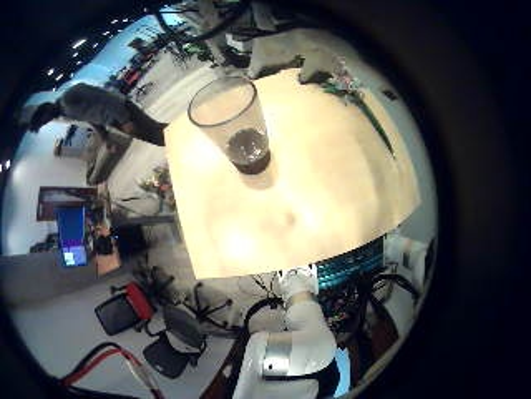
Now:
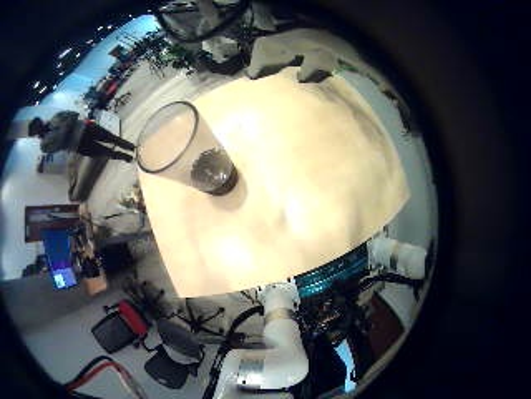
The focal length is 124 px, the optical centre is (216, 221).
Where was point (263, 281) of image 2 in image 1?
[285, 265]
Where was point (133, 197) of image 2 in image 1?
[153, 180]
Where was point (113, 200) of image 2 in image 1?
[132, 183]
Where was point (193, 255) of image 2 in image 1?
[217, 233]
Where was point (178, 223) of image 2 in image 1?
[205, 200]
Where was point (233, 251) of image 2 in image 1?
[259, 231]
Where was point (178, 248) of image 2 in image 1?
[202, 225]
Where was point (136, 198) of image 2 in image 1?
[157, 183]
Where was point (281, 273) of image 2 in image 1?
[304, 258]
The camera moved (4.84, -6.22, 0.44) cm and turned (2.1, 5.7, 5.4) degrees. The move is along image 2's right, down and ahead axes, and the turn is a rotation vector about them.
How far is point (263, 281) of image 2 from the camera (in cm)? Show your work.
In image 1: (285, 265)
Lens distortion: too large to triangulate
Depth by eye ≈ 35.7 cm
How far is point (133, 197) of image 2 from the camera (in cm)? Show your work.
In image 1: (153, 180)
Lens distortion: too large to triangulate
Depth by eye ≈ 111.8 cm
